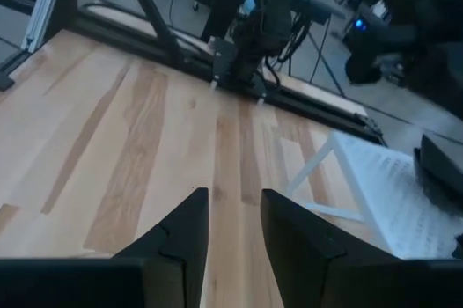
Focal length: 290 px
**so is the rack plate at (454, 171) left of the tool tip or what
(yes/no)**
no

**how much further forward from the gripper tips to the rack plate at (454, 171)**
approximately 203 millimeters

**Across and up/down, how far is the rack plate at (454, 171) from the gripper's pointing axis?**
271 millimeters right, 80 millimeters down

